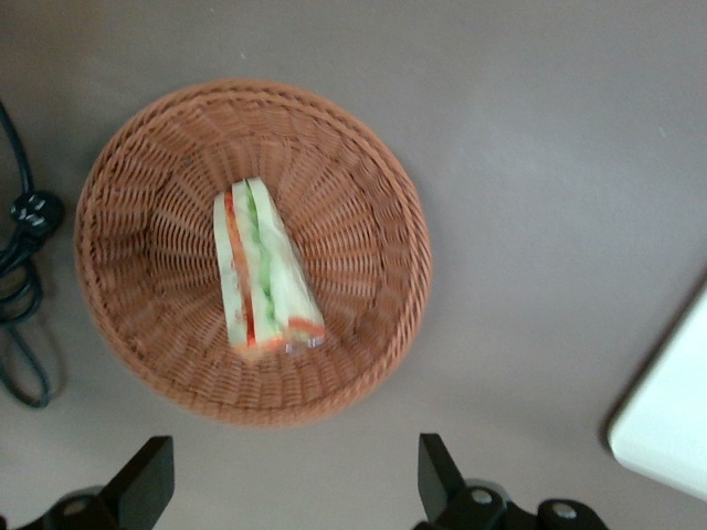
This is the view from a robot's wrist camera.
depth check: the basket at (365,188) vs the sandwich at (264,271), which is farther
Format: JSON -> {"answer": "basket"}
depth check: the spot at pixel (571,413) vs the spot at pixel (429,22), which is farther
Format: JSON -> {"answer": "spot at pixel (571,413)"}
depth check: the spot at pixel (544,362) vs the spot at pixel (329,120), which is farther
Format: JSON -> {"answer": "spot at pixel (544,362)"}
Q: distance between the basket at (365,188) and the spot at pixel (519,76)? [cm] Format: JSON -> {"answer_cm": 16.1}
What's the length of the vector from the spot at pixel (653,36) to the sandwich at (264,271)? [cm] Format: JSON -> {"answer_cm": 36.9}
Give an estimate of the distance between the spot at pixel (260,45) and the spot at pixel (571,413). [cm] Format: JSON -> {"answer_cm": 45.9}
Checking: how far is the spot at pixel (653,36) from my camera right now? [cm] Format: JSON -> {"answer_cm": 35.2}
